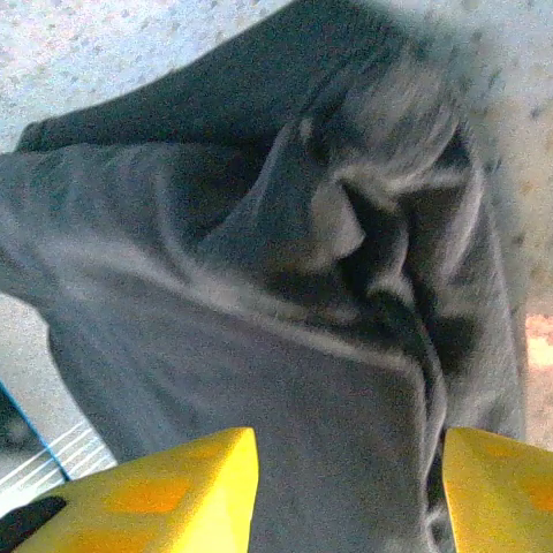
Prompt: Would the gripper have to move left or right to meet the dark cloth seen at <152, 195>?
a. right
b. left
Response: b

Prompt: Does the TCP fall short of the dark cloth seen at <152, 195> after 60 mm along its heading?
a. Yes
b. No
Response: b

